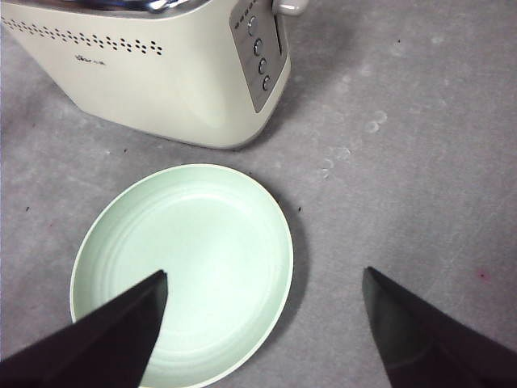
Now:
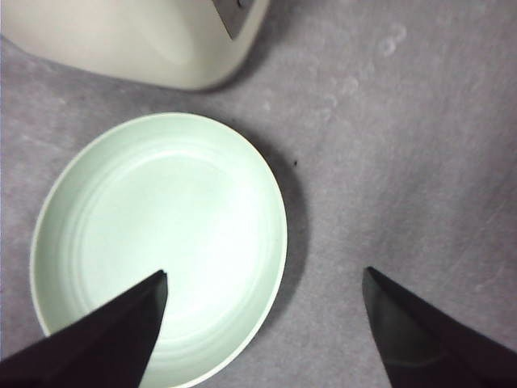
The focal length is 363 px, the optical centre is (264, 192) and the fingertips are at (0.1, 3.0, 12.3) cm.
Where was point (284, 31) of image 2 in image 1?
[293, 110]
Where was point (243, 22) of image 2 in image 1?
[265, 100]
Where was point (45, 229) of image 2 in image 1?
[85, 254]
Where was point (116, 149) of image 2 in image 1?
[153, 191]
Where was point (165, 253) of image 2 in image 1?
[185, 276]
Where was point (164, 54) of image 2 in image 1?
[200, 119]
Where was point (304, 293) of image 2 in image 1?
[303, 315]
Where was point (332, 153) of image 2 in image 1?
[329, 202]
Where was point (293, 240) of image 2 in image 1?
[296, 270]
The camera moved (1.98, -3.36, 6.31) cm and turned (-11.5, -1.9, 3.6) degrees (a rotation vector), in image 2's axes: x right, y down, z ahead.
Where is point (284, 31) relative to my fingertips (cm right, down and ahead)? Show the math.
Match in image 1: (293, 110)
Lens distortion: small
With the camera's turn undone = (293, 110) rotated by (11.5, 1.9, -3.6) degrees = (300, 26)
Shift in x = 300 − 284 = 16 px
Pixels from centre = 300 − 264 = 36 px
Depth = (focal length × move right − pixels from centre × move ahead) / shift = (363 × 1.98 − 36 × 6.31) / 16 = (718.74 − 227.16) / 16 = 491.58 / 16 = 30.7 cm
Right of the camera = (x − centre x) × depth / focal length = (284 − 264) × 30.7 / 363 = 1.7 cm
Down from the camera = (y − centre y) × depth / focal length = (31 − 192) × 30.7 / 363 = -13.6 cm
Offset = (right, down, depth) − fingertips = (1.7, -13.6, 30.7) − (0.1, 3.0, 12.3) = (1.6, -16.6, 18.4) cm
Between the fingers? no
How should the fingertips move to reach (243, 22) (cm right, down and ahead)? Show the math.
Match in image 1: (265, 100)
Lens distortion: small
With the camera's turn undone = (265, 100) rotated by (11.5, 1.9, -3.6) degrees = (269, 17)
Shift in x = 269 − 243 = 26 px
Pixels from centre = 269 − 264 = 5 px
Depth = (focal length × move right − pixels from centre × move ahead) / shift = (363 × 1.98 − 5 × 6.31) / 26 = (718.74 − 31.55) / 26 = 687.19 / 26 = 26.4 cm
Right of the camera = (x − centre x) × depth / focal length = (243 − 264) × 26.4 / 363 = -1.5 cm
Down from the camera = (y − centre y) × depth / focal length = (22 − 192) × 26.4 / 363 = -12.4 cm
Offset = (right, down, depth) − fingertips = (-1.5, -12.4, 26.4) − (0.1, 3.0, 12.3) = (-1.6, -15.4, 14.1) cm
Between the fingers? no
